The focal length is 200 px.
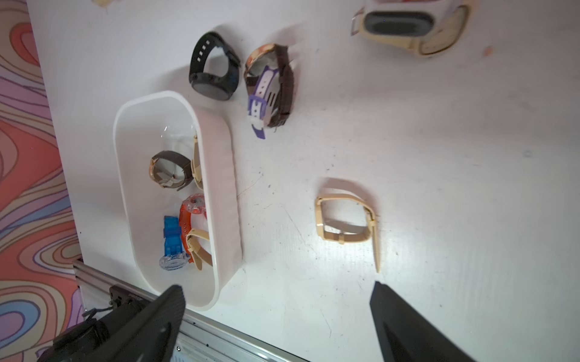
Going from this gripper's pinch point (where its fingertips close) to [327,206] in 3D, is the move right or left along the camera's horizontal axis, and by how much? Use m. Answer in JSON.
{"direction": "right", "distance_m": 0.050}

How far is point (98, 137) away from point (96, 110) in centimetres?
4.9

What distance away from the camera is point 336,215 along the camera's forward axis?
0.731ft

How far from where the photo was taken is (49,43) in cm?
43.3

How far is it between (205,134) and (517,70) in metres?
0.26

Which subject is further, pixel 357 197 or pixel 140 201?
pixel 140 201

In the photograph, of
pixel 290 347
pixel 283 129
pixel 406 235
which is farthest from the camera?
pixel 290 347

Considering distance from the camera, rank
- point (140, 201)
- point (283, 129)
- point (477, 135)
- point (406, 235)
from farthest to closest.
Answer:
point (140, 201)
point (283, 129)
point (406, 235)
point (477, 135)

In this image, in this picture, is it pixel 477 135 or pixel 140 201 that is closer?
pixel 477 135

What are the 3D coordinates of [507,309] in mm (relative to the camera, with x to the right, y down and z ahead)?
(192, 102, 172)

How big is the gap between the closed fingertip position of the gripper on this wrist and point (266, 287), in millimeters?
208

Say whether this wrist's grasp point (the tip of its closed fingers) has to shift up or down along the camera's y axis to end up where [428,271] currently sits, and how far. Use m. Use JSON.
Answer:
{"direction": "down", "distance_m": 0.030}

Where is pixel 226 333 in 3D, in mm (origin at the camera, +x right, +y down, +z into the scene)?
(-92, 236, 334)

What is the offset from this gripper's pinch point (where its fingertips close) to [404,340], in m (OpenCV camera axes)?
(0.044, 0.004, -0.021)

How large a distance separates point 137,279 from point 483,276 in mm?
554

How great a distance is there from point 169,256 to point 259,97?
0.24m

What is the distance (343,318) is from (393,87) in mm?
239

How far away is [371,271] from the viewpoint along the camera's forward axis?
21.7cm

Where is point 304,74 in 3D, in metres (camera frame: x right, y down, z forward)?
(0.024, -0.104, 0.214)

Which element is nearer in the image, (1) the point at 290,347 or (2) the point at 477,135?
(2) the point at 477,135

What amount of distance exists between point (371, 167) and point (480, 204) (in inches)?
3.52

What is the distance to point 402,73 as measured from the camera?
7.01 inches

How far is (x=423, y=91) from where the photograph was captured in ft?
0.57

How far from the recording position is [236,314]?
315 millimetres

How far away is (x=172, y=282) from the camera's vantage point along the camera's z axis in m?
0.29

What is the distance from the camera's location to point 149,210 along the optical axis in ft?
1.04

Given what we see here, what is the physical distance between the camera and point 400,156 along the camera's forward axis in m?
0.19
